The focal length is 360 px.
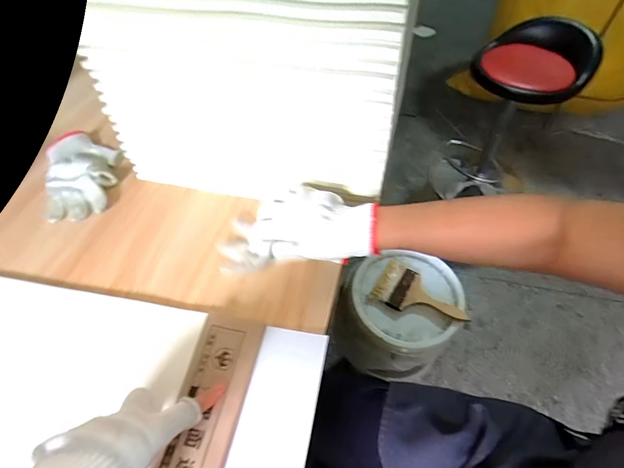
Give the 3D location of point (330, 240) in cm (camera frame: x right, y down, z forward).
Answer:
(2.0, 0.7, 39.1)

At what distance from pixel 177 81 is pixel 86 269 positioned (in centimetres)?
26.3

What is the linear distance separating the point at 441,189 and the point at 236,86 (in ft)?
4.38

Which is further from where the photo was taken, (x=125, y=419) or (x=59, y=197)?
(x=59, y=197)

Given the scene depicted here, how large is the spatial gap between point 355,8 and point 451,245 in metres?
0.24

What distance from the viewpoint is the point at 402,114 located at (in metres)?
1.87

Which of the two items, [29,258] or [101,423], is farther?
[29,258]

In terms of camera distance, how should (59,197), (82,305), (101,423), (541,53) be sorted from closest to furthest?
(101,423) → (82,305) → (59,197) → (541,53)

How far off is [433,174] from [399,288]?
91.4 centimetres

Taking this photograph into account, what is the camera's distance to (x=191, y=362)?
366mm

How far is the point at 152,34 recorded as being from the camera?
0.39m

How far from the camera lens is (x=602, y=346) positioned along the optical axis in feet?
3.56

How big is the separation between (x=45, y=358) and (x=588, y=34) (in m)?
1.79

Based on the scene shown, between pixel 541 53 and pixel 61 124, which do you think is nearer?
pixel 61 124

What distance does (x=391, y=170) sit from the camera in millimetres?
1652

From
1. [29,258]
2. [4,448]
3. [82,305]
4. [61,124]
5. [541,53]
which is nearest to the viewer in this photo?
[4,448]

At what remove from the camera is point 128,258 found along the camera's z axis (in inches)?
18.64

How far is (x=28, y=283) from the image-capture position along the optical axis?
1.444ft

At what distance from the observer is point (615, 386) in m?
1.08

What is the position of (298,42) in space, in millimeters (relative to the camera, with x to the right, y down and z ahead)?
(-13, -182, 338)

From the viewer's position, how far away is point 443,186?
1.55 m

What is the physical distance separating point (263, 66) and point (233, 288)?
0.25 m

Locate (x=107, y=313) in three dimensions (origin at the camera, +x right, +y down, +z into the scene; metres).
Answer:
(-0.238, 0.092, 0.414)
